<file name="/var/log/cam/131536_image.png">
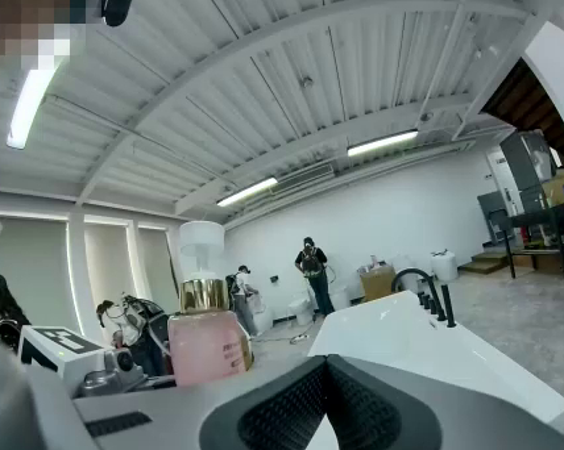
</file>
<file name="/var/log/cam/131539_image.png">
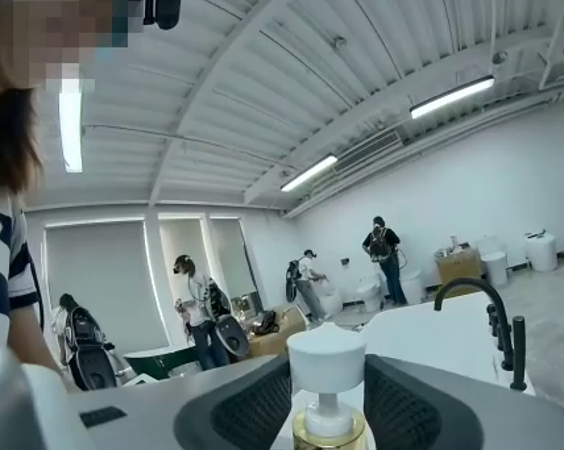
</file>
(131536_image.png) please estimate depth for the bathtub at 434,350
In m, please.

0.64

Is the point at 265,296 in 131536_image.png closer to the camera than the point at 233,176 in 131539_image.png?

No.

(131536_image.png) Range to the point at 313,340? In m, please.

2.45

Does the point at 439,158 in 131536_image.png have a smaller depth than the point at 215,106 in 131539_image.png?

No.

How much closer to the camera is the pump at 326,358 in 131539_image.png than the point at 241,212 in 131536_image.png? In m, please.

4.53

